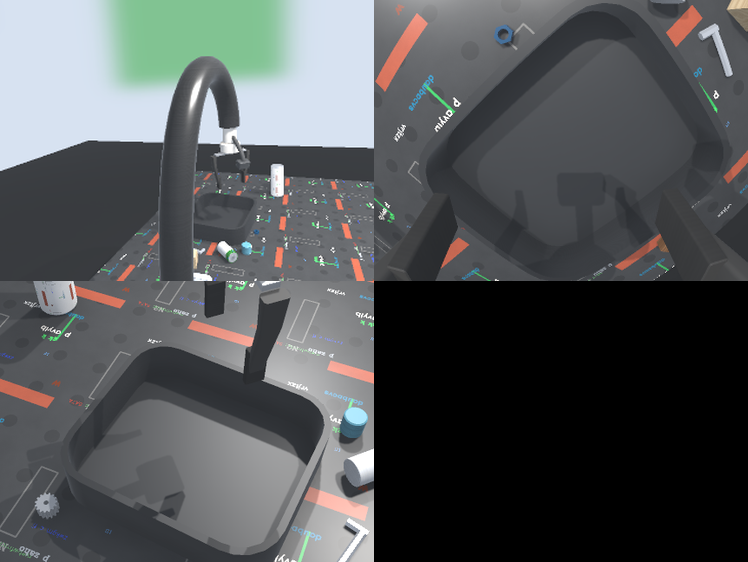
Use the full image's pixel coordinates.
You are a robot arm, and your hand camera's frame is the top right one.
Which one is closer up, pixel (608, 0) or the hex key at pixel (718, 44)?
Pixel (608, 0) is nearer the lens.

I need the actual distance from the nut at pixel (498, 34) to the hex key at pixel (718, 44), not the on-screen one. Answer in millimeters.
That's roughly 223 mm.

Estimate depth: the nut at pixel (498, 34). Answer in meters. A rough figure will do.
Close to 0.21 m.

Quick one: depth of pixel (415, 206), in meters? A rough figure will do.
About 0.29 m.

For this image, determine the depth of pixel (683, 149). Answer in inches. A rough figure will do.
The camera is 10 in from pixel (683, 149).

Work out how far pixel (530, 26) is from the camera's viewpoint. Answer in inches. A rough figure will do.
Looks like 8 in.

